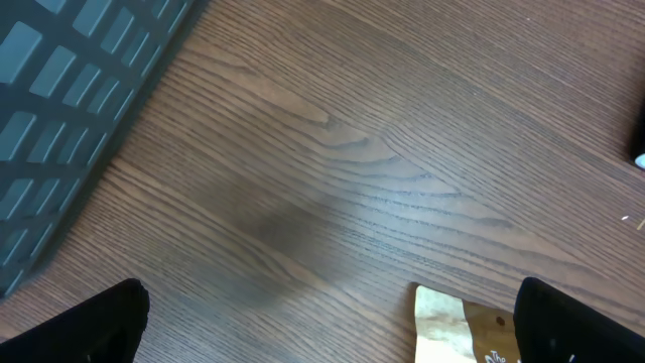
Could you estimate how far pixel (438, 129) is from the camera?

29.1 centimetres.

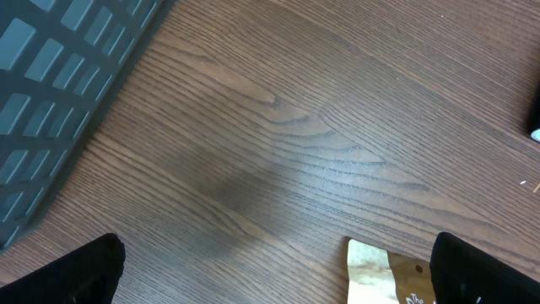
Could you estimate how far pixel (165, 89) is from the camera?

27.8 centimetres.

